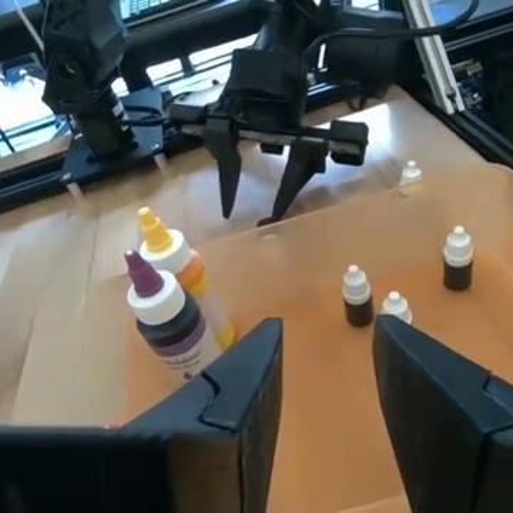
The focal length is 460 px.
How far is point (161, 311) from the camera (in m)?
0.235
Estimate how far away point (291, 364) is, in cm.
30.4
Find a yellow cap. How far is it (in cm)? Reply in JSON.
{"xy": [157, 237], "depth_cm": 25.7}
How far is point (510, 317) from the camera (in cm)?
29.2
